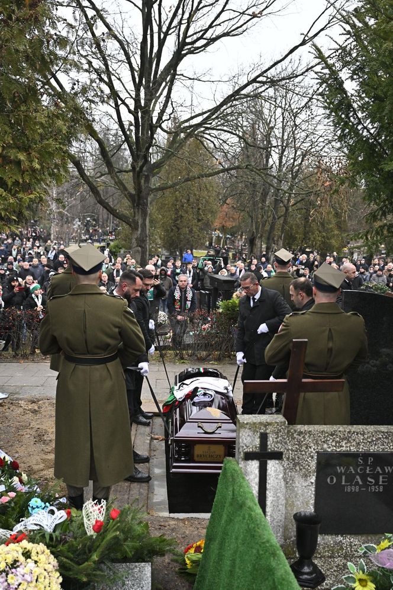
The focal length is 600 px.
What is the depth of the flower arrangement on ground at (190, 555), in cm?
385.9
